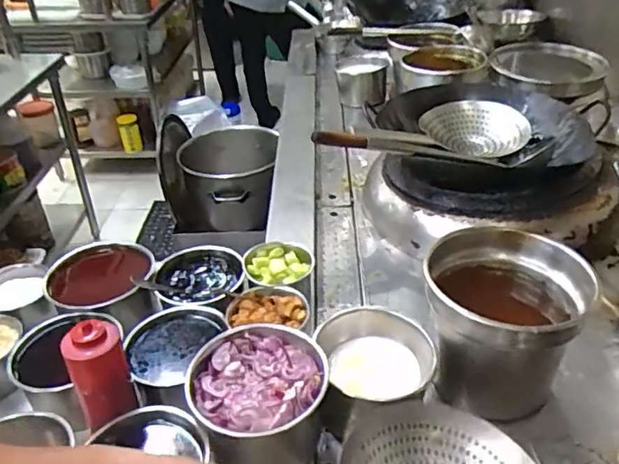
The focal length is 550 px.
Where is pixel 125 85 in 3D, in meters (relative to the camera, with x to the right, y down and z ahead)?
(-0.715, -0.568, 2.151)

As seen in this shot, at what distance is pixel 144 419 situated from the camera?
67.5cm

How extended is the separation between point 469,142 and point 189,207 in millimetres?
844

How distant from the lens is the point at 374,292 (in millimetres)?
1035

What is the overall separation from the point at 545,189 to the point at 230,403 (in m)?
0.70

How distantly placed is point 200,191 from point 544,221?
944 mm

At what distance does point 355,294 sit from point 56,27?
61.96 inches

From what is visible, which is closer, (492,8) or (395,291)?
(395,291)

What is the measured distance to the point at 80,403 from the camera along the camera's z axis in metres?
0.69

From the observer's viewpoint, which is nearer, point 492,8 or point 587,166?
point 587,166

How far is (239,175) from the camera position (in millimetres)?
1531

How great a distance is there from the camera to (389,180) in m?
1.16

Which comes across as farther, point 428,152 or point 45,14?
point 45,14

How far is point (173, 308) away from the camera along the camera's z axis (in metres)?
0.83

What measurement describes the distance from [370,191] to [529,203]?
1.065ft

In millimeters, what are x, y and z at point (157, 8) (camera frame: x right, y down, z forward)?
(-510, -752, 1861)

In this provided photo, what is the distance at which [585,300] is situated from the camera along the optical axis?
72.1cm

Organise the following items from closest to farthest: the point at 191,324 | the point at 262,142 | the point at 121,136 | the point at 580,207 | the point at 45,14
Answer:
1. the point at 191,324
2. the point at 580,207
3. the point at 262,142
4. the point at 45,14
5. the point at 121,136

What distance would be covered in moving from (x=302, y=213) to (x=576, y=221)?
0.53 m

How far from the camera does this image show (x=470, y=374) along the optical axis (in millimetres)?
833

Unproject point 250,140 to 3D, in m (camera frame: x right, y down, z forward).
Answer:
(-0.182, -0.284, 1.712)

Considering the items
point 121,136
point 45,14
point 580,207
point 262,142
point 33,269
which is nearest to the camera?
point 33,269

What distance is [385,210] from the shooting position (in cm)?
115.7
